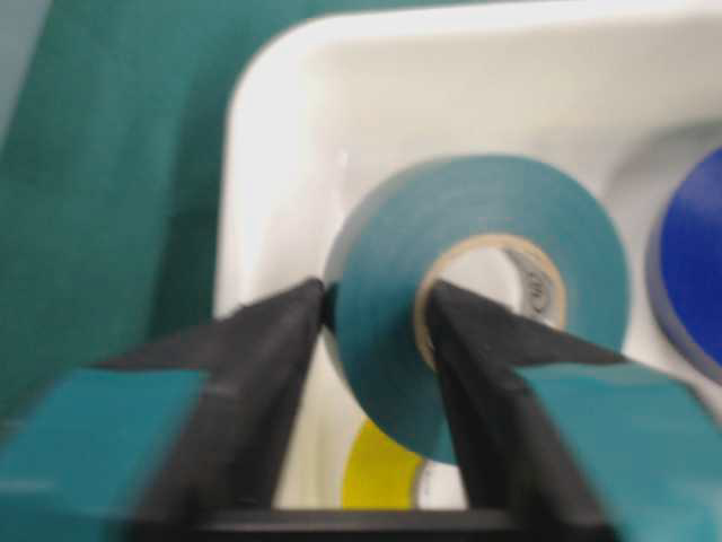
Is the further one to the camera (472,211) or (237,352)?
(472,211)

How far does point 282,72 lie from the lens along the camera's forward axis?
0.682ft

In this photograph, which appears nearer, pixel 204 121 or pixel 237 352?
pixel 237 352

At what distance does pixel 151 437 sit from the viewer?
3.44 inches

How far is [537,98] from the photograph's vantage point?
21.9cm

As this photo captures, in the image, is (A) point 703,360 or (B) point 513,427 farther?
(A) point 703,360

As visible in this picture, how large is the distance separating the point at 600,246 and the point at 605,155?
0.281ft

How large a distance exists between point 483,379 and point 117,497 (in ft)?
0.173

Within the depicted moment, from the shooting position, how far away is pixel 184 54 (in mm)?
255

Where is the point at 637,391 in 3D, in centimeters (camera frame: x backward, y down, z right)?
(-8.4, 1.5, 3.4)

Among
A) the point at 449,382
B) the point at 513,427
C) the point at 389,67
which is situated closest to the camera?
the point at 513,427

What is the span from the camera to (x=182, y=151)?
9.74 inches

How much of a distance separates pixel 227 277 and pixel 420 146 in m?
0.080

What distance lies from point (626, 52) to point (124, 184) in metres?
0.166

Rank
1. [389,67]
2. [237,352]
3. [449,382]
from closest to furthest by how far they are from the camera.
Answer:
[237,352]
[449,382]
[389,67]

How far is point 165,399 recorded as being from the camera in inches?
3.63

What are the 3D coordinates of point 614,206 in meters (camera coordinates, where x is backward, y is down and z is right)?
(-0.217, -0.018, 0.080)

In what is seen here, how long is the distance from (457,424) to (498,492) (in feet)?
0.100

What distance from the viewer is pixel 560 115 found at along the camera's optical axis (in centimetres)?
22.2

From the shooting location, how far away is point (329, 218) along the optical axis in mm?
229

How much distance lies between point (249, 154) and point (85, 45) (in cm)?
10.4

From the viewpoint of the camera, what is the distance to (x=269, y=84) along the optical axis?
20.6 centimetres

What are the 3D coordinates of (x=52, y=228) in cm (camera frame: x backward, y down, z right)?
(-24.8, -1.3, -10.3)
